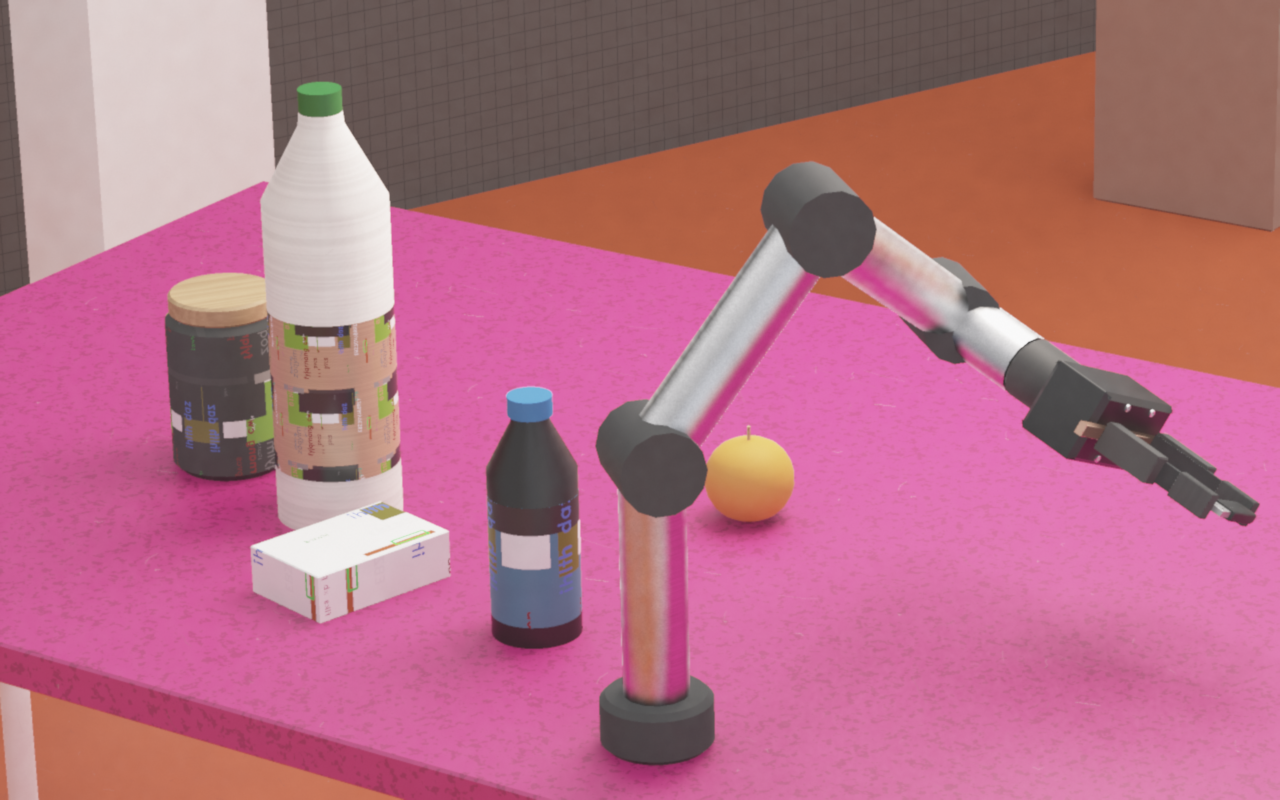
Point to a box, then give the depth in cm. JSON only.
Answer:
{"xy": [350, 562], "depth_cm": 295.6}

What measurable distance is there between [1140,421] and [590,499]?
1.476 ft

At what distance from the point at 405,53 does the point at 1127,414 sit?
3.167m

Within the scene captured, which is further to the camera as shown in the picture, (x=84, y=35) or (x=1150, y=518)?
(x=84, y=35)

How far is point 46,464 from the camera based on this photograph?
3222mm

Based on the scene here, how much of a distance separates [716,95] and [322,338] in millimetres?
3240

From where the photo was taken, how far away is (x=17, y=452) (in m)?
3.245

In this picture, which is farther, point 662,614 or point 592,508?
point 592,508

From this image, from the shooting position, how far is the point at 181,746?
14.635ft

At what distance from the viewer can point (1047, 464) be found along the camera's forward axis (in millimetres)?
3179

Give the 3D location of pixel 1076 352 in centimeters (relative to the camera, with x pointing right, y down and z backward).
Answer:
(33.3, -3.6, -338.7)

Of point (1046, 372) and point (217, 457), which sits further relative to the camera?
point (217, 457)

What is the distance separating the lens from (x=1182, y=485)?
280.0 cm

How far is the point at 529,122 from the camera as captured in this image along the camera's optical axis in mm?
6068

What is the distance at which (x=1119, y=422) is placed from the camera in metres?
2.851

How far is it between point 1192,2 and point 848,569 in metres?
2.906

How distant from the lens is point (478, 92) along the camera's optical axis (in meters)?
6.007

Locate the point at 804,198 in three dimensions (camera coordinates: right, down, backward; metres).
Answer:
(0.098, -0.120, -2.640)
